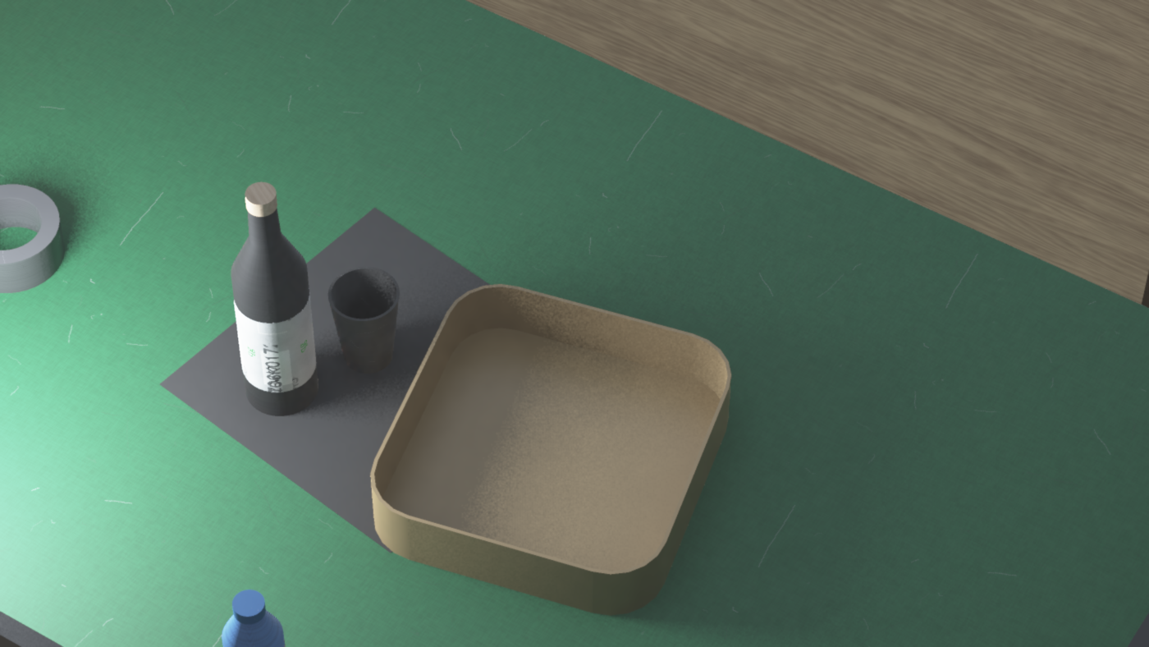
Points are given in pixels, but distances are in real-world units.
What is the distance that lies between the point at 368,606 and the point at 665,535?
30.2 cm

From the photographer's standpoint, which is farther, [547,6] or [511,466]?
[547,6]

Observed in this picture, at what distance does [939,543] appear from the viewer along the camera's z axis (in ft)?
10.353

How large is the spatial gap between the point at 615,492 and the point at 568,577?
152 mm

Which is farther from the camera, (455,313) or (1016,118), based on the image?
(1016,118)

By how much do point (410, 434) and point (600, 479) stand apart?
20.1cm

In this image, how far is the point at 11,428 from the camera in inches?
127.81

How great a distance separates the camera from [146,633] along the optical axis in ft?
10.118

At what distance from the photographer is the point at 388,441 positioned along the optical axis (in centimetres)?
315.3

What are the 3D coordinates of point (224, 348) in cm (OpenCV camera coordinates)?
(-36.8, 2.6, 331.4)

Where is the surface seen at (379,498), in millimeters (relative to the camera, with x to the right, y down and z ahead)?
(-192, 173, 3102)

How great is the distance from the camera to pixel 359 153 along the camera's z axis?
137.56 inches

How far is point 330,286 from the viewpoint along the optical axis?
3240 mm

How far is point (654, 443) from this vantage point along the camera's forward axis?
3.231m

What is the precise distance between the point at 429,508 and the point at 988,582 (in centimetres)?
56.4

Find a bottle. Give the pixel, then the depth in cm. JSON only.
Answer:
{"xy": [273, 312], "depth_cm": 312.9}

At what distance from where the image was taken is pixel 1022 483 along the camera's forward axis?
126.16 inches
